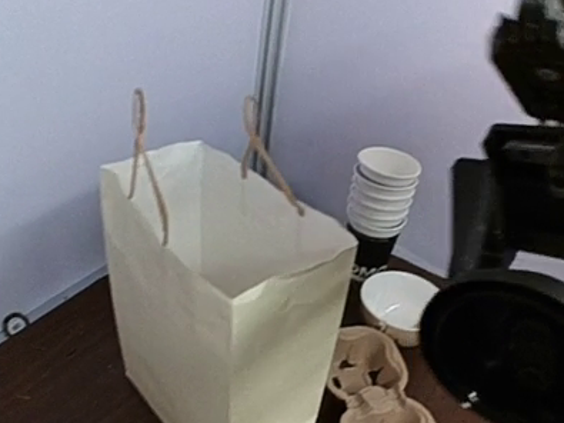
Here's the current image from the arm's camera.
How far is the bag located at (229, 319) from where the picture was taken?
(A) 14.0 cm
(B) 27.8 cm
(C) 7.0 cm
B
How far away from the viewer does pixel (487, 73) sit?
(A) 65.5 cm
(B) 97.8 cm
A
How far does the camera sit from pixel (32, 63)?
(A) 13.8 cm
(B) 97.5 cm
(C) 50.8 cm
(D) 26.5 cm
C
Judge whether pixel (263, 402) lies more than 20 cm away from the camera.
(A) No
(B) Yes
B
